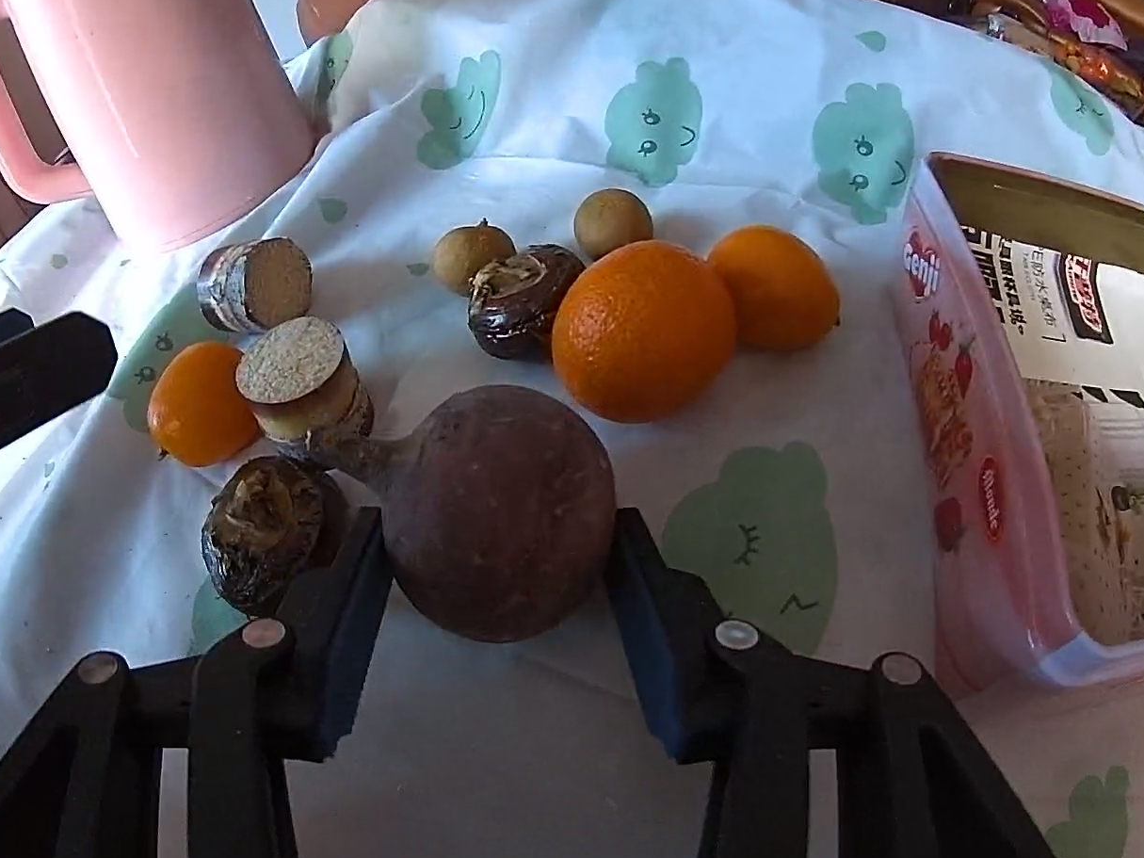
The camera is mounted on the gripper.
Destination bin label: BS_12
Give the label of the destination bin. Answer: The destination bin label is BS_12.
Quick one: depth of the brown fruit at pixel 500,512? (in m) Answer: 0.093
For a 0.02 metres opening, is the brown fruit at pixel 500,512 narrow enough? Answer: No
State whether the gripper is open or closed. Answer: The gripper is partly open, with its jaws on either side of a round, dark purple item.
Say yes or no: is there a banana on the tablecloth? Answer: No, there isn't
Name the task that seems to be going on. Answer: Picking up produce
